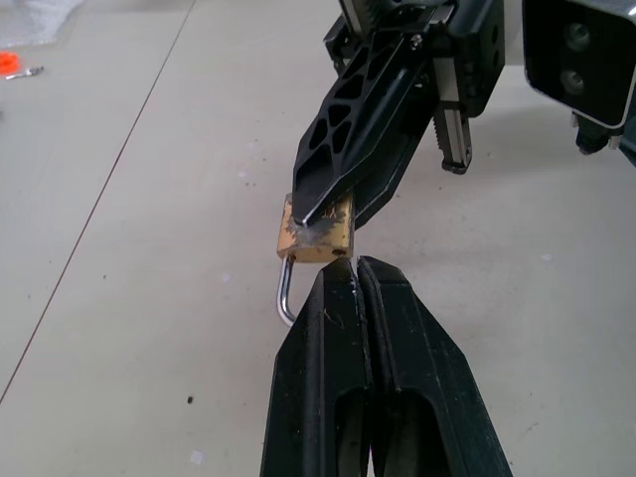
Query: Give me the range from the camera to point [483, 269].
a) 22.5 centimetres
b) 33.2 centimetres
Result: a) 22.5 centimetres
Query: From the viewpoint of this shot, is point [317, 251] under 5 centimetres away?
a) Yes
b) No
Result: b) No
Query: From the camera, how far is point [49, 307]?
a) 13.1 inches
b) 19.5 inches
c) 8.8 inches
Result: c) 8.8 inches
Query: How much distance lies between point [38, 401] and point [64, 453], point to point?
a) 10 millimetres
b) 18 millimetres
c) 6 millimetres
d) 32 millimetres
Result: d) 32 millimetres
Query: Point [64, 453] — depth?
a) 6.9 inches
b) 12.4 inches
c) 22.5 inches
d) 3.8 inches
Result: a) 6.9 inches
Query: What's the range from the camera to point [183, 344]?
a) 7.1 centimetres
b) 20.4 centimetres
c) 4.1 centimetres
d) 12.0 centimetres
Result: b) 20.4 centimetres
